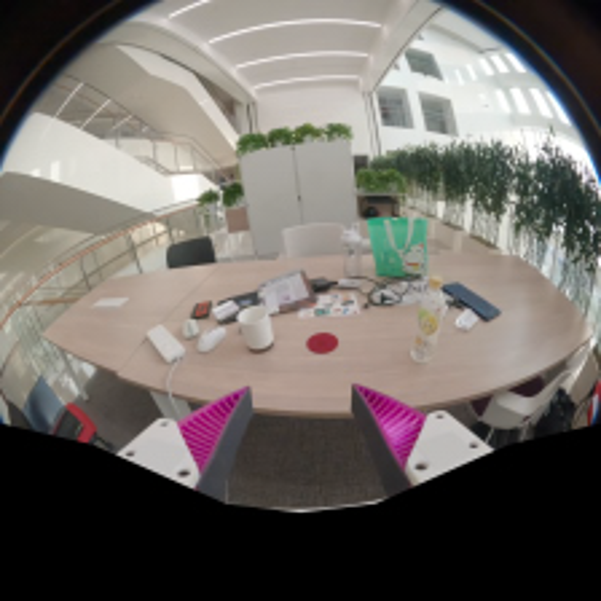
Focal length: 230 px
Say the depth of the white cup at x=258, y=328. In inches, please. The estimated depth of the white cup at x=258, y=328 from the camera is 24.0 inches.
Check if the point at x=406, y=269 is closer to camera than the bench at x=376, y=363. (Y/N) N
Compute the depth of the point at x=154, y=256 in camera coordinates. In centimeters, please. The range from the camera to the point at x=154, y=256 is 401.6 centimeters.
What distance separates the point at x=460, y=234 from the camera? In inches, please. The distance between the lens and the point at x=460, y=234 is 109.5 inches.
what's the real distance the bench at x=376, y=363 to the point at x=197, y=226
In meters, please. The direct distance between the bench at x=376, y=363 and the point at x=197, y=226 works out to 5.493 meters.
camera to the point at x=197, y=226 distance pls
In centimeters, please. From the viewpoint of this photo, the point at x=197, y=226 is 499.6 centimeters away.
